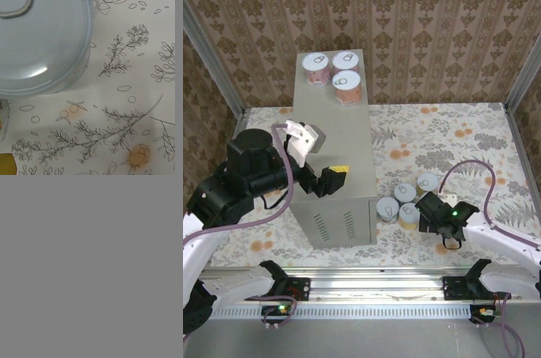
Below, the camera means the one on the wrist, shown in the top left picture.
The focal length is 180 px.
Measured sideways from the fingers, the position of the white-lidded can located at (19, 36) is 0.04 m to the left.
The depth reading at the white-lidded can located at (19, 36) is 0.08 m.
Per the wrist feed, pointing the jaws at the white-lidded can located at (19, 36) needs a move up.
